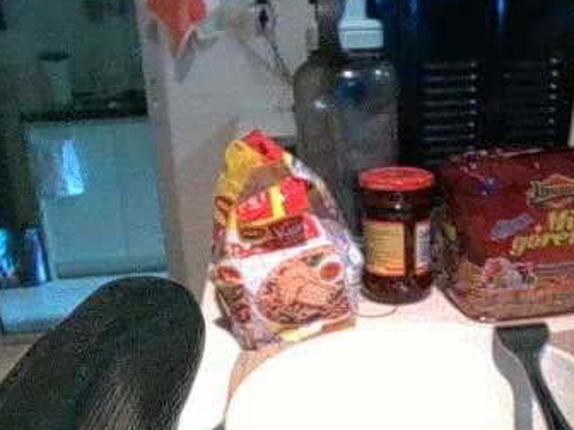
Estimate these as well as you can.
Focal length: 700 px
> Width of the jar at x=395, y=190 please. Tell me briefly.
To grasp the jar at x=395, y=190, the gripper must open about 0.055m.
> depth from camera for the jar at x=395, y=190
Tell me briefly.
Along the camera's viewing axis, the jar at x=395, y=190 is 0.571m out.
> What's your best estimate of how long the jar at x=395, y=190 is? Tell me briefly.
Tip to tip, the jar at x=395, y=190 measures about 0.115m.
